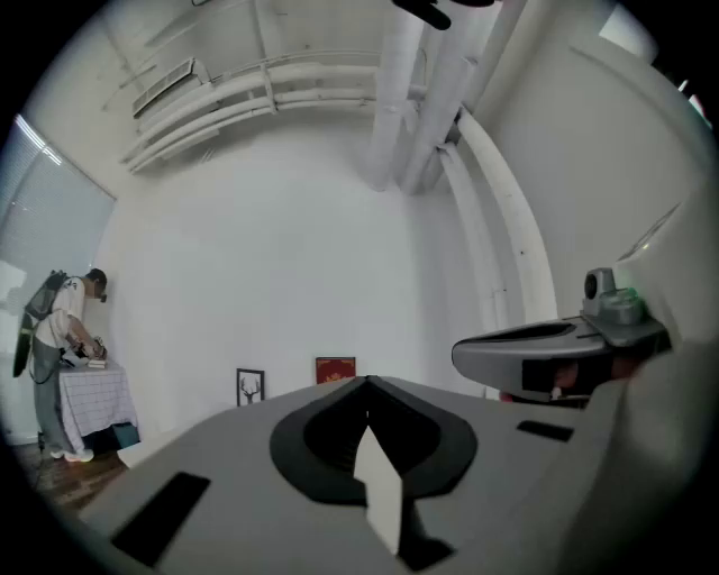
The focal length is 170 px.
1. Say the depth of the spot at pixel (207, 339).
73.9 centimeters
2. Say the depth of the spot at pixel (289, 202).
92.2 centimeters
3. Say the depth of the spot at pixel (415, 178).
83.1 centimeters
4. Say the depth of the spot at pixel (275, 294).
80.5 centimeters
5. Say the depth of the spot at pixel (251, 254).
84.9 centimeters
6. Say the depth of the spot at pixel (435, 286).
83.0 centimeters
